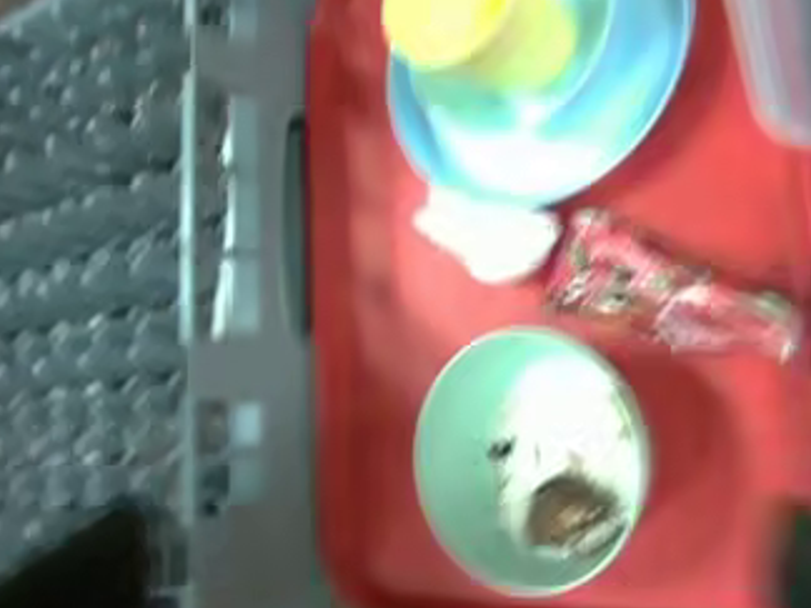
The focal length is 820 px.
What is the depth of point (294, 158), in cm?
52.1
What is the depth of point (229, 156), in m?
0.484
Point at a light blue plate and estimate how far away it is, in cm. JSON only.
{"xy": [529, 156], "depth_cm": 44.7}
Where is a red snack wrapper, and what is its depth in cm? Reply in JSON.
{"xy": [617, 283], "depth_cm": 40.4}
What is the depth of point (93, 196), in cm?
58.1
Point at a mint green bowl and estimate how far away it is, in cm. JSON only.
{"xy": [484, 376], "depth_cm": 41.8}
